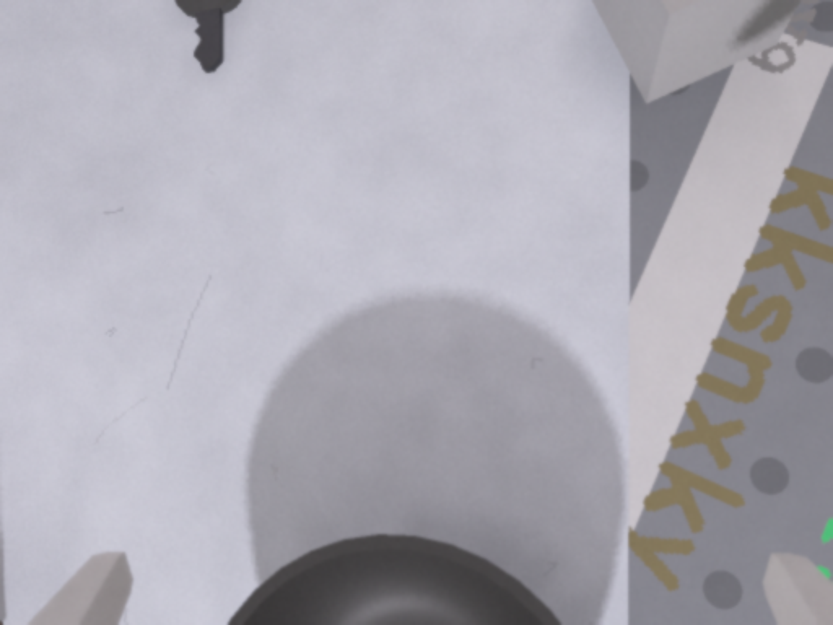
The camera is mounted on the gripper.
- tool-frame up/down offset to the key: up by 5.7 cm
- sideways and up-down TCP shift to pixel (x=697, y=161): right by 6.6 cm, then up by 3.1 cm
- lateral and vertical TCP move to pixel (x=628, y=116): right by 5.0 cm, then up by 4.0 cm
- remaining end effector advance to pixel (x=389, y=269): 10.1 cm
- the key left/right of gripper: left
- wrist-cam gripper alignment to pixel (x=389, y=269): left by 1.4 cm, then up by 0.2 cm
